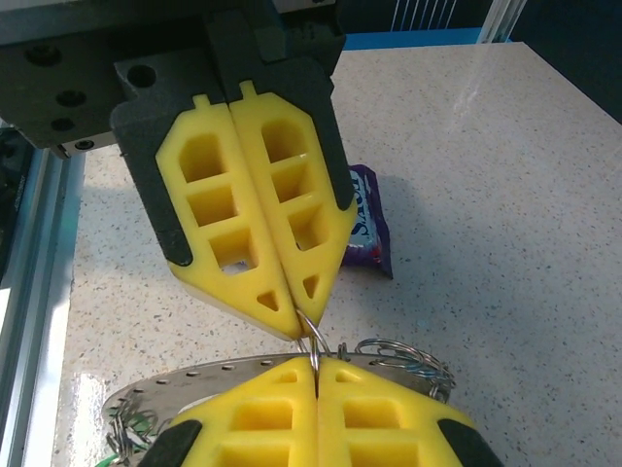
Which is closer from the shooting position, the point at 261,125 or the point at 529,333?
the point at 261,125

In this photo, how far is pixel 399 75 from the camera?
0.569m

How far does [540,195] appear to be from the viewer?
43.3cm

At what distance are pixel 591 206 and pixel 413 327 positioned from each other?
0.279 meters

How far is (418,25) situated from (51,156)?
2.039 ft

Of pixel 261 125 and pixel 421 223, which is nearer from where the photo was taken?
pixel 261 125

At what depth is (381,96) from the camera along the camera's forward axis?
530 mm

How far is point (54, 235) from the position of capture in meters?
0.356

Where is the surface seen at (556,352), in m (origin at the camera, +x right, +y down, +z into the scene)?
(0.205, 0.097, 0.317)

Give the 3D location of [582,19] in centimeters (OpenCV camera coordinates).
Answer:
(41.0, -33.0, 57.2)

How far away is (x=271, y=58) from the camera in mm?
92

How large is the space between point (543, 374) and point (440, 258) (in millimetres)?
127

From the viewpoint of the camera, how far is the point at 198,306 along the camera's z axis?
31.5cm

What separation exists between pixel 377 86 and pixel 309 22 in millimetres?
459

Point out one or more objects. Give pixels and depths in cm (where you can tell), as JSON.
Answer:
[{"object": "purple foil packet", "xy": [368, 229], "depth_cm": 34.5}, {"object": "flat dark grey donut-shaped keyring", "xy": [166, 384]}]

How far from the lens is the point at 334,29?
126mm

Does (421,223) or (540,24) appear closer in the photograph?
(421,223)

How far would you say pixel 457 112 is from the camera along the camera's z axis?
522 mm
